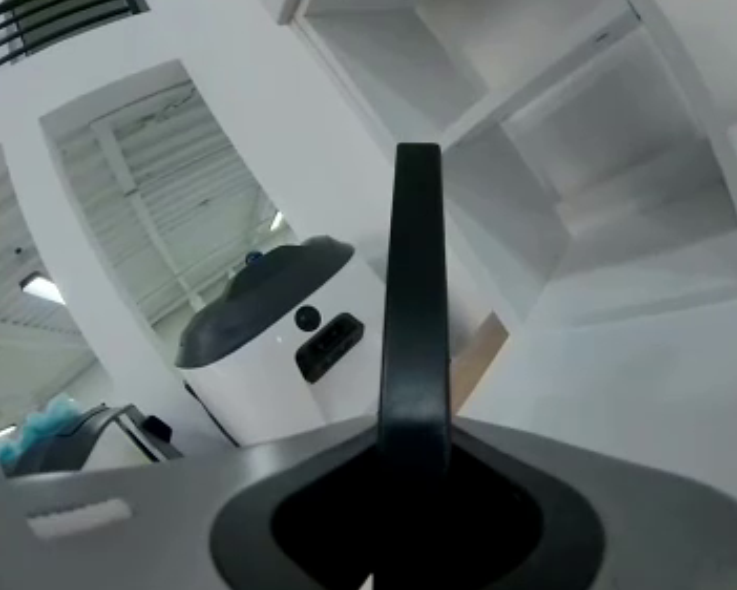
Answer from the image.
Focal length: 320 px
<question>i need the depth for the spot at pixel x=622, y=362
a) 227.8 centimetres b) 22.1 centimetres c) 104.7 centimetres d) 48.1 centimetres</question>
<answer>b</answer>
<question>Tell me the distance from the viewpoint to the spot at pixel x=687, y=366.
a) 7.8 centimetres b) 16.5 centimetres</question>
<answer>b</answer>
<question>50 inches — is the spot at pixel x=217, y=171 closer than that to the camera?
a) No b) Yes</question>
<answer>a</answer>
